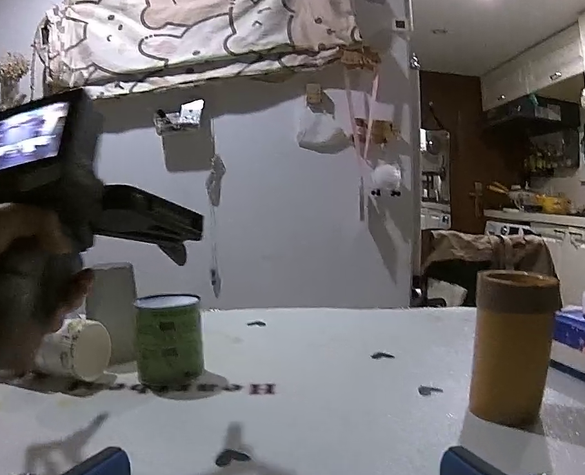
Q1. Depth to point (39, 62), please. Give it in metres.
A1. 1.35

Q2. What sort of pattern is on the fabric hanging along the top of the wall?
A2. The pale fabric has dark, wavy curving lines running across it.

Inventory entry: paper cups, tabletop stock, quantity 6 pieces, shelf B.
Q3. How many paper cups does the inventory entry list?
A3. The entry lists 6 pieces.

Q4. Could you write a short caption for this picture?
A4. A handheld device reaches over a white table holding several cups and containers, with a kitchen in the background.

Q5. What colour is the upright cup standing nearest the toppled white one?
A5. The upright cup in front is green, and a grey container stands behind it.

